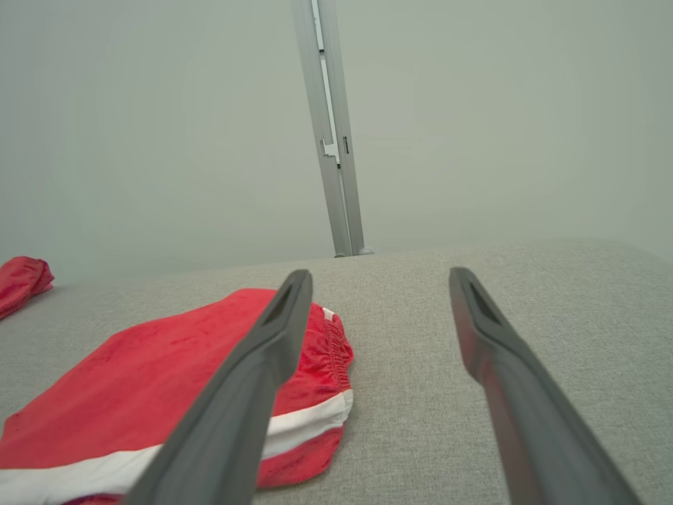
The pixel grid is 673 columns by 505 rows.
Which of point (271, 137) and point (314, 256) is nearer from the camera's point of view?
point (271, 137)

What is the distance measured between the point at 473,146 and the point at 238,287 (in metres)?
0.509

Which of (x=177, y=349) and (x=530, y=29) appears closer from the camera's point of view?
(x=177, y=349)

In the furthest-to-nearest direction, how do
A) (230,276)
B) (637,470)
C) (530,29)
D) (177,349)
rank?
(530,29) → (230,276) → (177,349) → (637,470)

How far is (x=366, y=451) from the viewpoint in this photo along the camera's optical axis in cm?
22.2

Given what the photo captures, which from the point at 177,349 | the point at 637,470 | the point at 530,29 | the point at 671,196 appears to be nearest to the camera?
the point at 637,470

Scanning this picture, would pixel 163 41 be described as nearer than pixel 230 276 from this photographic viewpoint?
No

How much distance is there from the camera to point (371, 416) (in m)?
0.242

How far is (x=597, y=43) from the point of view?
0.558 m

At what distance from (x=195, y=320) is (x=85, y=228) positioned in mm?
690

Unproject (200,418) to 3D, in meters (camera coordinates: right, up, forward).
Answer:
(-0.024, -0.030, 0.065)

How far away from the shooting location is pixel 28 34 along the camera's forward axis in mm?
664

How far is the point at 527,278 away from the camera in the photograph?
0.372 metres

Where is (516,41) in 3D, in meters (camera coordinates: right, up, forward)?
(0.318, 0.374, 0.576)

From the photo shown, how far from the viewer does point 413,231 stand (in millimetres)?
732

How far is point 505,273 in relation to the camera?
1.273 feet

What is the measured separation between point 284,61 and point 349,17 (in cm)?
13.7

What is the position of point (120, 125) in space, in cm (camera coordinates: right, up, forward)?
(-42.8, 25.3, 71.4)

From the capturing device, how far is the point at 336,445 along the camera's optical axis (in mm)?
220

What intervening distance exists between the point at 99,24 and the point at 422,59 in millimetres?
593

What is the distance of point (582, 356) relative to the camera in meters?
0.264

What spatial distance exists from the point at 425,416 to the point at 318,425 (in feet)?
0.253

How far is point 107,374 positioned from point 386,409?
214mm
